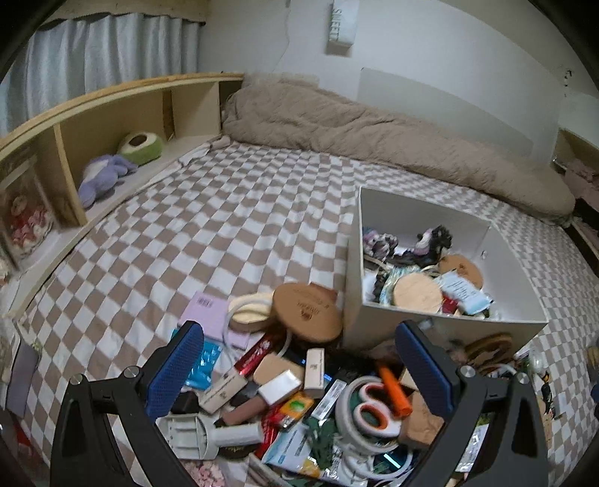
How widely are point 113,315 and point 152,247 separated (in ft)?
0.509

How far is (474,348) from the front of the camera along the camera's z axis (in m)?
0.198

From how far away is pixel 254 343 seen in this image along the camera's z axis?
268mm

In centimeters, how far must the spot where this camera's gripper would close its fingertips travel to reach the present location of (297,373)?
13.3

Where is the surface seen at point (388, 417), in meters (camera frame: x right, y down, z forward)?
(0.088, 0.156, 0.170)

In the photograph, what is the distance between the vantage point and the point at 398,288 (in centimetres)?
26.7

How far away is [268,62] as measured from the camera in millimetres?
848

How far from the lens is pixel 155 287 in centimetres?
29.8

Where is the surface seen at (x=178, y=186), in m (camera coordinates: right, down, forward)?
(-0.313, -0.184, 0.529)

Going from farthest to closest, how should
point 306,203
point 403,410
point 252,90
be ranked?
1. point 252,90
2. point 306,203
3. point 403,410

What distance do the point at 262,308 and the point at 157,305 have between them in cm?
15.3

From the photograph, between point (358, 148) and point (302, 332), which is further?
point (358, 148)

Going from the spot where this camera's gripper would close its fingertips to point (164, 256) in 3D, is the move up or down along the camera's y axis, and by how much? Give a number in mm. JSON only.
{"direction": "up", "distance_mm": 36}

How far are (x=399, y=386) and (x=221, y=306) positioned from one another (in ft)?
0.793

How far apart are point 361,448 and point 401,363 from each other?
116mm

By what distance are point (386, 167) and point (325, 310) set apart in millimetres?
717

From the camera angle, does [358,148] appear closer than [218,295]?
No

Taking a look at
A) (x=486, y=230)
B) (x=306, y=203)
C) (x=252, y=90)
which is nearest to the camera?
(x=486, y=230)

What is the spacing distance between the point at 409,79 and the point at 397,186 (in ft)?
2.260

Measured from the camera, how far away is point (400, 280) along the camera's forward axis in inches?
10.76

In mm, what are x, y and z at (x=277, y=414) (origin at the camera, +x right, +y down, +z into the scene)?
(-19, 153, 185)

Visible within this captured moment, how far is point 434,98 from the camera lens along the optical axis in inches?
31.08

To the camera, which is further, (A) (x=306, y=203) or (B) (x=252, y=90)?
(B) (x=252, y=90)

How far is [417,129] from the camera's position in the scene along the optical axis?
2.568 feet

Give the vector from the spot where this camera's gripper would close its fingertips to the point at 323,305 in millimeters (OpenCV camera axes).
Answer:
(35, 29, 166)

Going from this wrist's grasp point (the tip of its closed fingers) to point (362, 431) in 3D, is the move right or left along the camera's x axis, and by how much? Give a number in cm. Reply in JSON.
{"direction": "right", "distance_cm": 6.0}

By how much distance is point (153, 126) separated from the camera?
711mm
